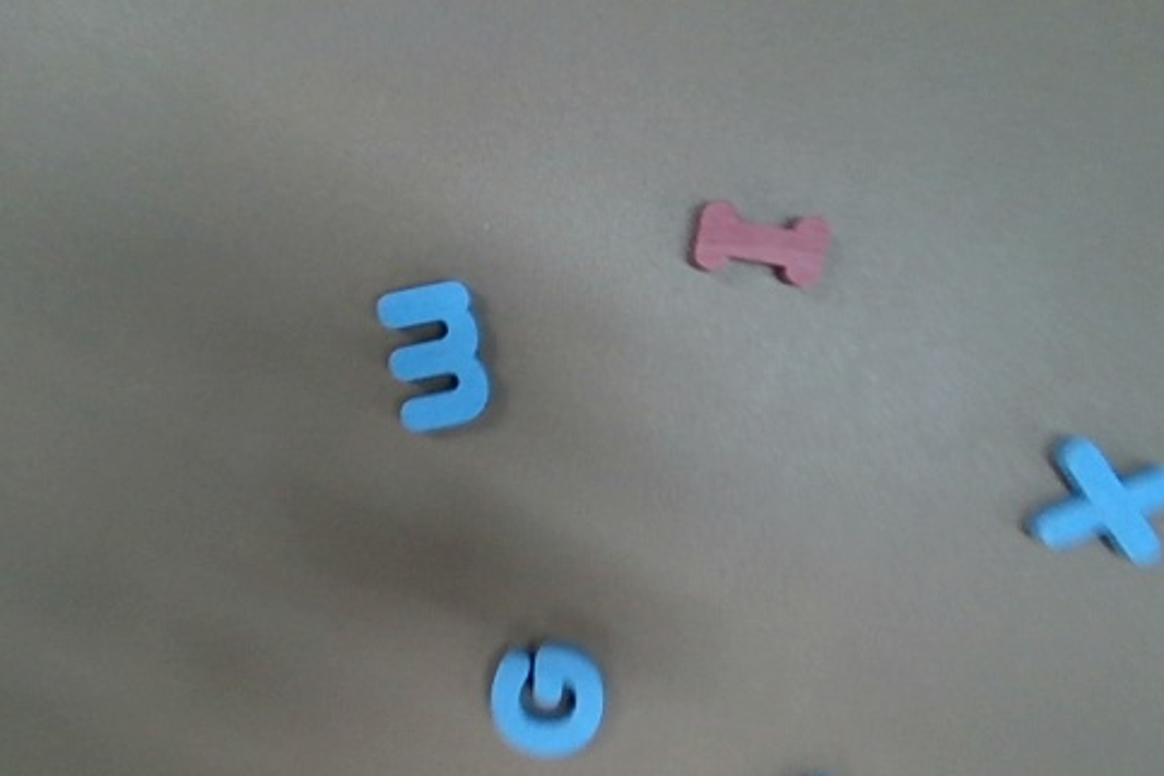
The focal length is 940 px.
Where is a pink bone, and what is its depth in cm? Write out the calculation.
Position in the image: (762, 244)
Opposite edges: (697, 232), (825, 256)
Size in pixels = sqrt((825 - 697)^2 + (256 - 232)^2) = 130 px
Actual size ≈ 3.3 cm
Distance from the camera = focal length * actual size / size in pixels = 940 * 3.3 / 130 = 23.9 cm
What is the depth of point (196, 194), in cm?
24.6
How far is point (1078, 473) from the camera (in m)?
0.245
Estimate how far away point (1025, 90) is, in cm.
23.2
